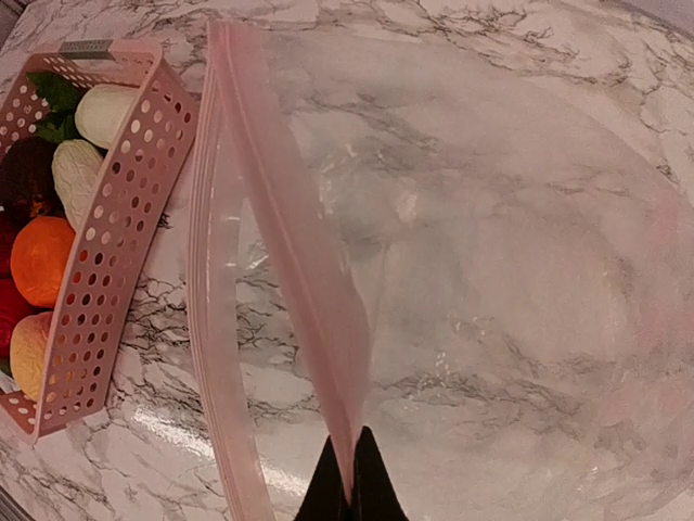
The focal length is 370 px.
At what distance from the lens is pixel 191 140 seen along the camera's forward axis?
269 millimetres

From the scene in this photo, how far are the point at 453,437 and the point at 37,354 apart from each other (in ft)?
0.950

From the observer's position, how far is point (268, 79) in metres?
0.275

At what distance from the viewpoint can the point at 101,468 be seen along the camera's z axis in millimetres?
253

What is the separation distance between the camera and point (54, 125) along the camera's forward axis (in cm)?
27.2

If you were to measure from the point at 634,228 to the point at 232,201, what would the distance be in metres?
0.298

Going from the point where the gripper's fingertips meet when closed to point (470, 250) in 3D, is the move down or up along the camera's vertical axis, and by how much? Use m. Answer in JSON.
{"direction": "up", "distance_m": 0.057}

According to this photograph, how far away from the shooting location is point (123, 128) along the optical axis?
0.636 ft

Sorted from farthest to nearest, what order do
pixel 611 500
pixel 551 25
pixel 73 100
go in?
pixel 73 100
pixel 551 25
pixel 611 500

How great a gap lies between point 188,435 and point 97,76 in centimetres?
31.3

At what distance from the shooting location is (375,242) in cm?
24.3

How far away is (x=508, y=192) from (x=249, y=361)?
21.0 cm

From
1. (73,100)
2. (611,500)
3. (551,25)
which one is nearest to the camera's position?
(611,500)

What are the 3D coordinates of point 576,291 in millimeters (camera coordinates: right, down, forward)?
(160, 23, 216)

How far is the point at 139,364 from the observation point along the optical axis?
0.259 m

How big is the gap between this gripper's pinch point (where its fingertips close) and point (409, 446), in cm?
15.2

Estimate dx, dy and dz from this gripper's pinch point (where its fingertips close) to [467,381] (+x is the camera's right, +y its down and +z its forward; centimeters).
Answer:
(8.2, 2.7, 12.7)

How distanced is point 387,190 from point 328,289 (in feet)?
0.251

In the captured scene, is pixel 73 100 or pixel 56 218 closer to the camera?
pixel 56 218

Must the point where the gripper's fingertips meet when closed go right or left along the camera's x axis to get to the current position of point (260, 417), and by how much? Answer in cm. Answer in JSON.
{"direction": "left", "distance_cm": 5.4}

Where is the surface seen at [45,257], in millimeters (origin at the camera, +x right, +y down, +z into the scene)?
(-223, 0, 224)

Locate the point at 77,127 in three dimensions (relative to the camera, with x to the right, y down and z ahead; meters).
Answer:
(-0.230, -0.115, 0.261)

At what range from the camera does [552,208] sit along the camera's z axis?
0.226 meters

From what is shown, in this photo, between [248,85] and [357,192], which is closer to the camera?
[357,192]

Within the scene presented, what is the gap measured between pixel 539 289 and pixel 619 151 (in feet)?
0.430

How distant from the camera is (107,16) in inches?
13.19

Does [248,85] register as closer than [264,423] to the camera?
No
